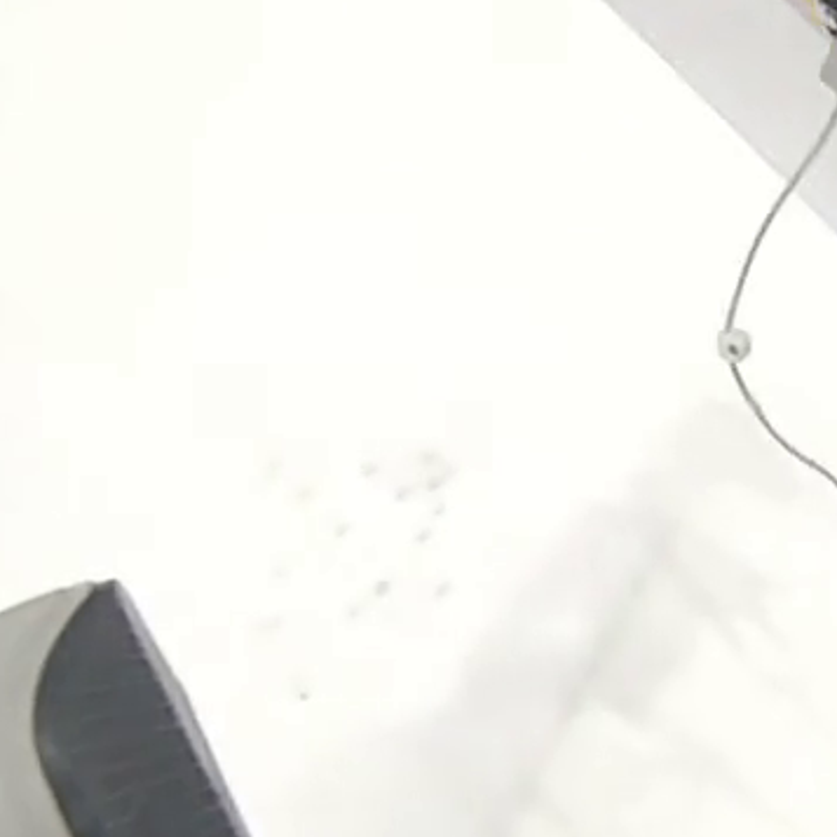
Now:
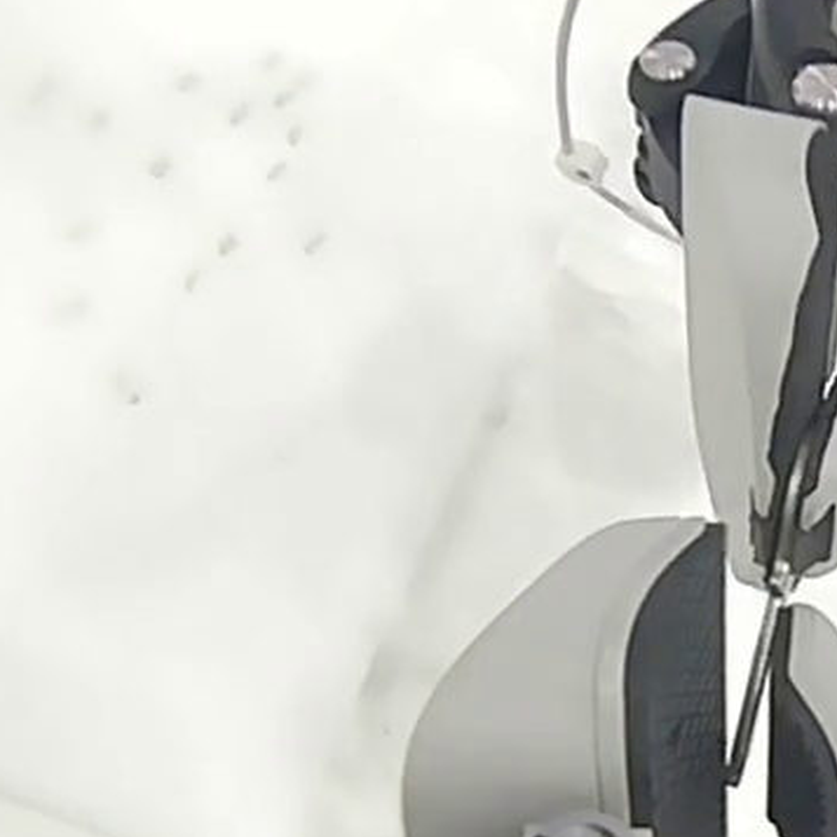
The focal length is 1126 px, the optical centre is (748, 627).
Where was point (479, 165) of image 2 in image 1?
[571, 537]
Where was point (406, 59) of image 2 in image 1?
[526, 457]
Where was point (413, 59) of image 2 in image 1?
[531, 458]
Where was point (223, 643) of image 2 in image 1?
out of view
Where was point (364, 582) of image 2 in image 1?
out of view
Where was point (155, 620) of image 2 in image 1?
out of view
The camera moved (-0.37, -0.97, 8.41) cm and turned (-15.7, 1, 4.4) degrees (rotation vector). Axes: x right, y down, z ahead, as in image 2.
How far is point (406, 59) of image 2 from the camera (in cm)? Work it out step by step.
Same point in image 1: (526, 457)
Lens distortion: too large to triangulate
Depth: about 33.9 cm
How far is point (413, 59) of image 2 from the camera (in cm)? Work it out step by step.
Same point in image 1: (531, 458)
Lens distortion: too large to triangulate
Depth: about 34.0 cm
